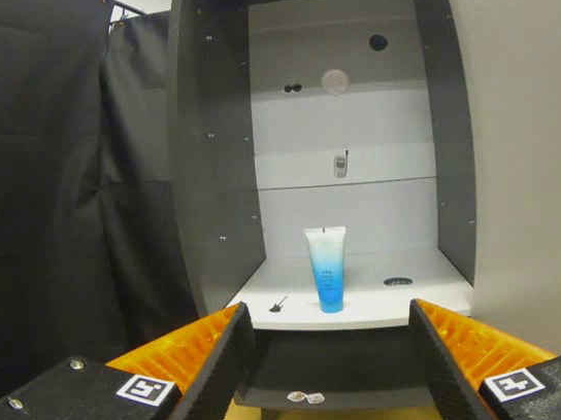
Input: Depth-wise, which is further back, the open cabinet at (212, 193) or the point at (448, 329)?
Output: the open cabinet at (212, 193)
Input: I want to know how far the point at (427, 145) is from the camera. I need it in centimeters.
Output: roughly 56.6 centimeters
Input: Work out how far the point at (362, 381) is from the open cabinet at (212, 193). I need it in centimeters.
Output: roughly 40.9 centimeters
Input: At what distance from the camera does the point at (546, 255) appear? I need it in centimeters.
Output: roughly 19.7 centimeters
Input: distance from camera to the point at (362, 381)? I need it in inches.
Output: roughly 18.7 inches
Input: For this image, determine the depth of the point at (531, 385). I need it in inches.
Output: roughly 2.4 inches
